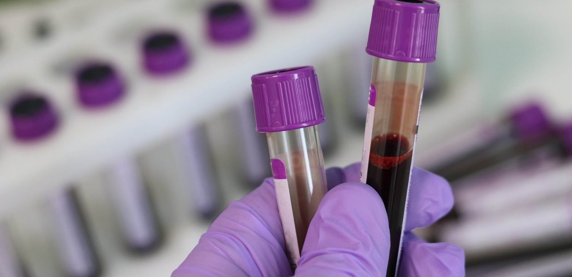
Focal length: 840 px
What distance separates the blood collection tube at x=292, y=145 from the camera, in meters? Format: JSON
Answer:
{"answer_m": 0.203}
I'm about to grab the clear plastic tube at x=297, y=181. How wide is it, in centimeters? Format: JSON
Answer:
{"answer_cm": 1.2}
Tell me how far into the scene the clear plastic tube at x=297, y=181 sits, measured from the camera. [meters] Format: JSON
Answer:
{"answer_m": 0.206}
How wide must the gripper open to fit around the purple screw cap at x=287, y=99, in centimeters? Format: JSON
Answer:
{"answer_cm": 1.5}
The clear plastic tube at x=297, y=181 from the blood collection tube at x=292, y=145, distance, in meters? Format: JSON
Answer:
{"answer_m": 0.009}
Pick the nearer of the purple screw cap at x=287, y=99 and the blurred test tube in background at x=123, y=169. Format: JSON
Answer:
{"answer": "purple screw cap"}
